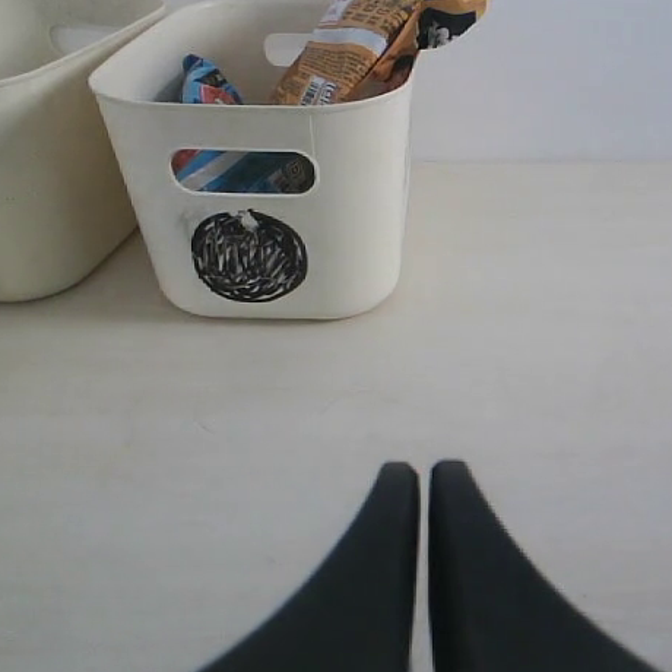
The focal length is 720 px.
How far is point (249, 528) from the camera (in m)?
0.328
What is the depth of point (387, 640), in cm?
6.8
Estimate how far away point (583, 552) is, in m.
0.318
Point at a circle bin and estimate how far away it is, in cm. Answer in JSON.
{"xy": [311, 254], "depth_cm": 42.5}
